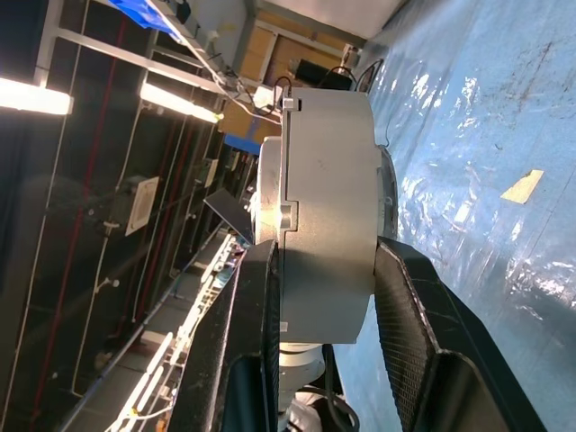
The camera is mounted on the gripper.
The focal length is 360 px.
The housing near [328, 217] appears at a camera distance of 93 mm.
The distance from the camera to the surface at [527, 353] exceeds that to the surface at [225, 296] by 114 mm.
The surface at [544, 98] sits 246 mm from the camera.
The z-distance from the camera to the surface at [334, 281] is 95 mm.
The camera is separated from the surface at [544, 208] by 210 mm.
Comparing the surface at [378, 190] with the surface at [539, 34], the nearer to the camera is the surface at [378, 190].
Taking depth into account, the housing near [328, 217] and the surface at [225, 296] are 35 mm apart.
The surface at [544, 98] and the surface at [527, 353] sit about 175 mm from each other.
